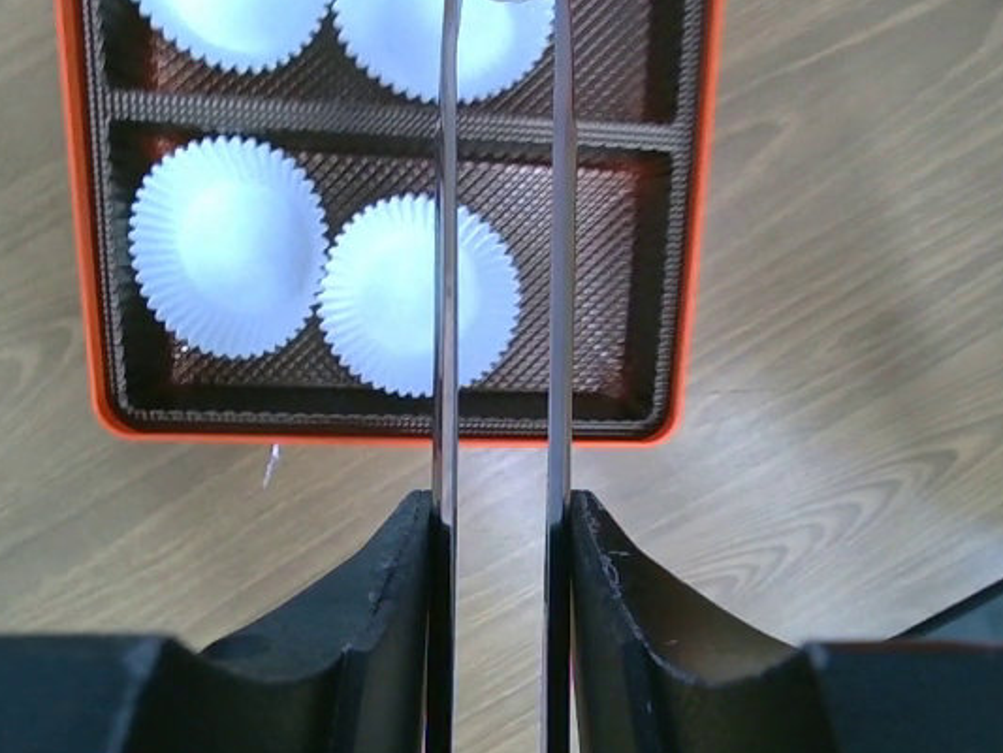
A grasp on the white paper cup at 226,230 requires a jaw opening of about 7 cm.
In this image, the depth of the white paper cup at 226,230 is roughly 25 cm.
